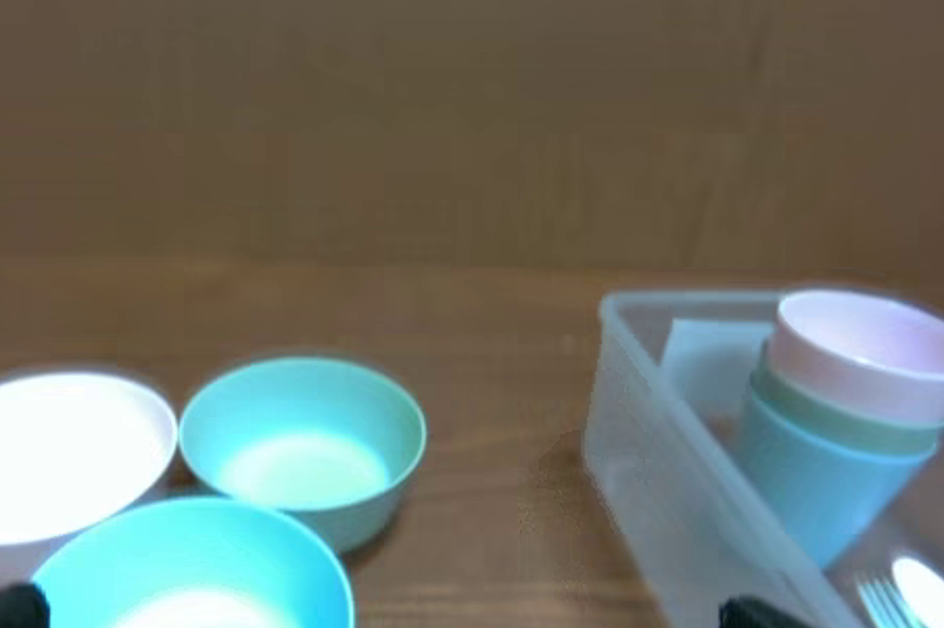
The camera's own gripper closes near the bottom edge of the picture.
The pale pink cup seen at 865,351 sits 0.271 m from the camera.
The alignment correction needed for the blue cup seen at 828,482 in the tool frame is 0.188 m right and 0.094 m down.
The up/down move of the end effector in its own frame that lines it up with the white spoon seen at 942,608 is 0.167 m down.
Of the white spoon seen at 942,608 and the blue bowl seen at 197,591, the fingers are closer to the blue bowl.
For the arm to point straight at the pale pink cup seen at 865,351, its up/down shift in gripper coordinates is 0.037 m down.
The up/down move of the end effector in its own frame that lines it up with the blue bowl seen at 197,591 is 0.137 m down.
